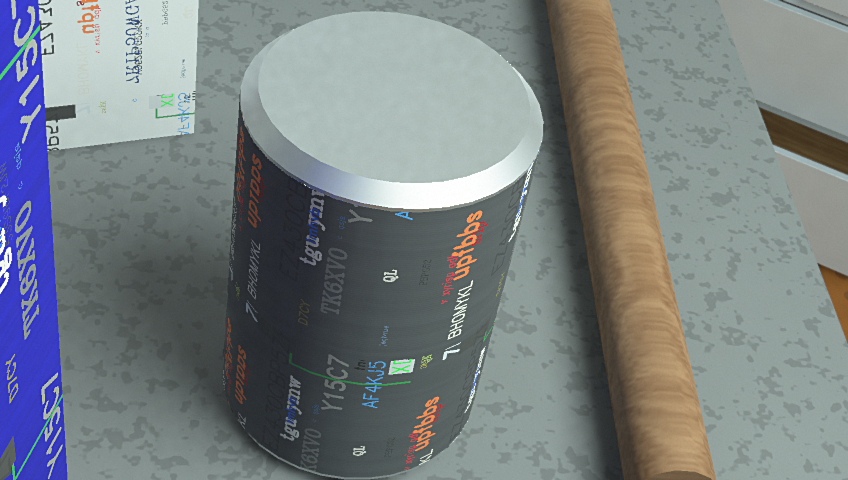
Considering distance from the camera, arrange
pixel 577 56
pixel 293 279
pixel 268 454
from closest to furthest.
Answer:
1. pixel 293 279
2. pixel 268 454
3. pixel 577 56

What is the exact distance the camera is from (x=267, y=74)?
32.9cm

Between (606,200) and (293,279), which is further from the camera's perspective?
(606,200)

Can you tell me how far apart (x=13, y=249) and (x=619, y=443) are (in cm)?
21.3

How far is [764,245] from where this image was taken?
0.48 metres

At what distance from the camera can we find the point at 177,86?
0.46 meters

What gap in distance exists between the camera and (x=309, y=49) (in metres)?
0.34

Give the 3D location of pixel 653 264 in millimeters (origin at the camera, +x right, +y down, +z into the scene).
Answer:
(71, 8, 426)

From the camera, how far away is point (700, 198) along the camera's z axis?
1.614 ft

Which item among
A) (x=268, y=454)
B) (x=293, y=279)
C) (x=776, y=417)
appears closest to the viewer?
(x=293, y=279)

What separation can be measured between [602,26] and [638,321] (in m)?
0.15

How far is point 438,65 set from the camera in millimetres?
342

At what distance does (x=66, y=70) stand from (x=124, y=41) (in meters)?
0.02

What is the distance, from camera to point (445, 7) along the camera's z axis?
1.822 ft

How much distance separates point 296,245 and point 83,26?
0.15 meters

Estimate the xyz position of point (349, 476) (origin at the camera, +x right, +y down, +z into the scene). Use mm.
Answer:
(-20, 65, 377)

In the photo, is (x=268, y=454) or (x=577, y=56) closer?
(x=268, y=454)

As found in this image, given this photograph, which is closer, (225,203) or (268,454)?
(268,454)

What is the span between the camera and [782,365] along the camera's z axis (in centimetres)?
43.8

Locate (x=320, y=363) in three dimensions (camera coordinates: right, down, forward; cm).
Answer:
(-2.6, 3.1, 34.7)

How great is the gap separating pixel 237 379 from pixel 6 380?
0.14 meters

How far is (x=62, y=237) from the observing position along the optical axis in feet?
1.42

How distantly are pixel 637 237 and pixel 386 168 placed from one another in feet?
0.48
